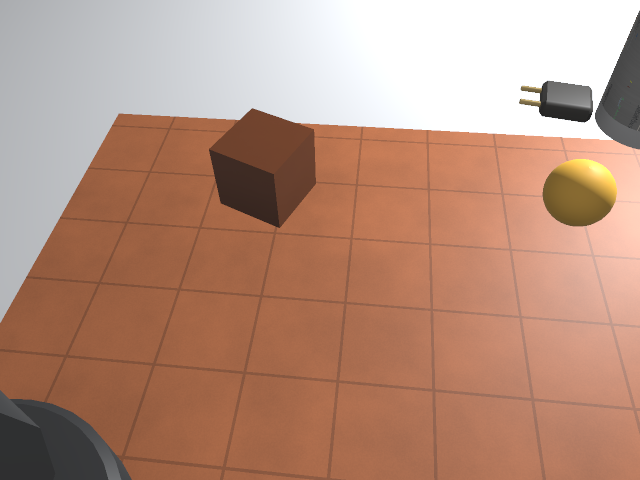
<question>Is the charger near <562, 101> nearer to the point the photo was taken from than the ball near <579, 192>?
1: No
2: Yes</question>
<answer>1</answer>
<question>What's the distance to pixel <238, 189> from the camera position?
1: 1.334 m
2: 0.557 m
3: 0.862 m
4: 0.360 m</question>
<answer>4</answer>
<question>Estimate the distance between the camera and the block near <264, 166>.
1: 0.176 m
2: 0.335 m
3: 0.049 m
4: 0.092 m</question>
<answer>2</answer>
